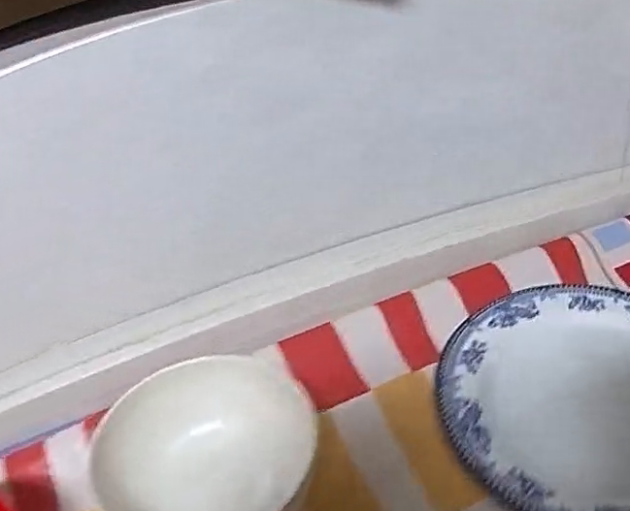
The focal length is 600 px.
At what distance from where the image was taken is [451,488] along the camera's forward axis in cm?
31.0

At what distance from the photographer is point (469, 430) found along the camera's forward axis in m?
0.333

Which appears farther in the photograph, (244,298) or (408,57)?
(244,298)

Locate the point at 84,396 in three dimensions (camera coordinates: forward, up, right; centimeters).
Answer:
(37.6, -8.9, -15.8)

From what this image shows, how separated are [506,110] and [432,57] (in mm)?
78

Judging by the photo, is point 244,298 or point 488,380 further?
point 244,298

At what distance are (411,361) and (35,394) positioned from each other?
25.9cm

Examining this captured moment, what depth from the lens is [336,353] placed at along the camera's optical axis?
0.397 metres

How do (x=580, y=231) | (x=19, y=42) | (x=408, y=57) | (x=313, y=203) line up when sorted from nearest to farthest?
(x=19, y=42) → (x=408, y=57) → (x=313, y=203) → (x=580, y=231)

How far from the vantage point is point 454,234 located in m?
0.444

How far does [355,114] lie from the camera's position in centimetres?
37.4

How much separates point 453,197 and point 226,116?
18.3 centimetres

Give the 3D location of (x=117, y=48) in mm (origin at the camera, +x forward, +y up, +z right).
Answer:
(299, 115, -106)

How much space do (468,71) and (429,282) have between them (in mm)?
156

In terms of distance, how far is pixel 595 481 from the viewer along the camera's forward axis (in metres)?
0.297

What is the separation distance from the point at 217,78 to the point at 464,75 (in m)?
0.164

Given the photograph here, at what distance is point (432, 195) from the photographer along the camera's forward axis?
16.86 inches

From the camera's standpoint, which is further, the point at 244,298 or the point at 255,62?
the point at 244,298

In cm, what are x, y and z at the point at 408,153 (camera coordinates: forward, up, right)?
(40.2, 7.1, 6.2)

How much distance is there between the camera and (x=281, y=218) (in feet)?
1.290

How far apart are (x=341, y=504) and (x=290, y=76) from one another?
0.250 m

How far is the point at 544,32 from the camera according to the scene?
0.386 m

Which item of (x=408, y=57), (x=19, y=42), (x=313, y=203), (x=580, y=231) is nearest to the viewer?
(x=19, y=42)
